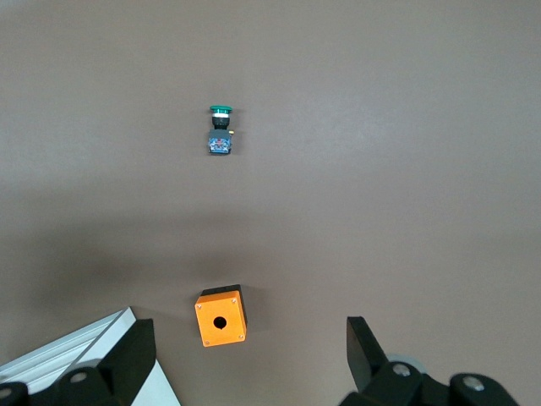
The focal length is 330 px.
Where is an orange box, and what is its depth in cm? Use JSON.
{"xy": [221, 312], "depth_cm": 54.8}
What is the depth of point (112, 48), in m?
0.55
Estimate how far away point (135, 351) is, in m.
0.13
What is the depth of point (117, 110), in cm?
56.5
